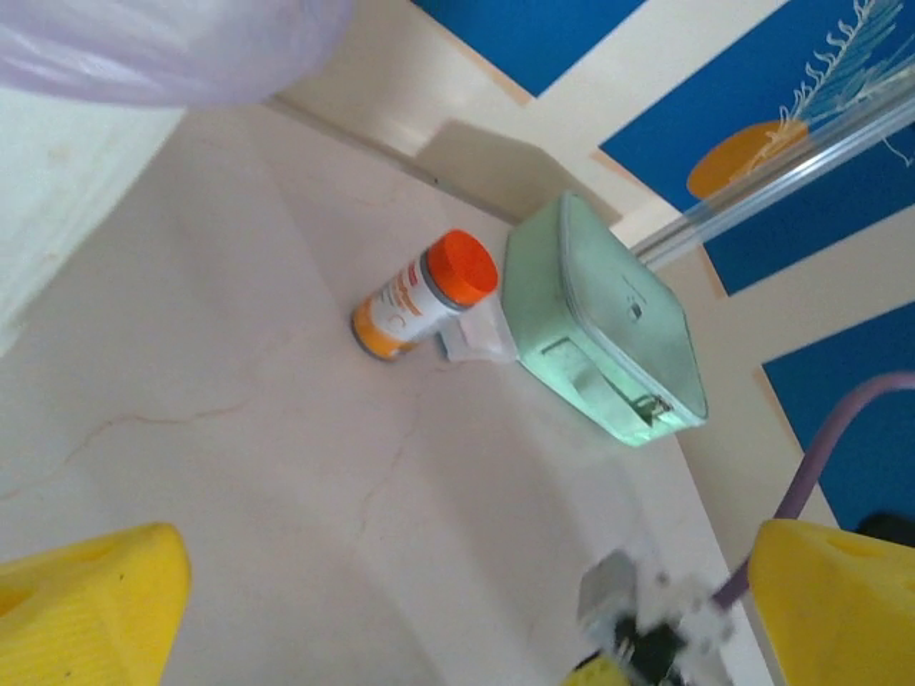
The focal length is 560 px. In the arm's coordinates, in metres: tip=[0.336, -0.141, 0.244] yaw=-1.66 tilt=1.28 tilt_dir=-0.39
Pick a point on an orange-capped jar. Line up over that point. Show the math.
Orange-capped jar: at (425, 295)
Spot straight below the gripper: below the image
Error right in the image ≈ 0.102 m
Error up in the image ≈ 0.237 m
Image right, in the arm's axes = (cos(yaw), sin(yaw)) = (cos(-1.66), sin(-1.66)) = (-0.089, -0.996)
Image up, in the arm's axes = (-sin(yaw), cos(yaw)) = (0.996, -0.089)
Move = error right × image right + error up × image up = 0.102 × (-0.089, -0.996) + 0.237 × (0.996, -0.089) = (0.227, -0.123) m
New position = tip + move = (0.336, -0.141) + (0.227, -0.123) = (0.563, -0.264) m
Length of the move = √(0.227² + (-0.123)²) = 0.258 m
Already lined up (within 0.02 m)? 0.258 ≥ 0.02, so no
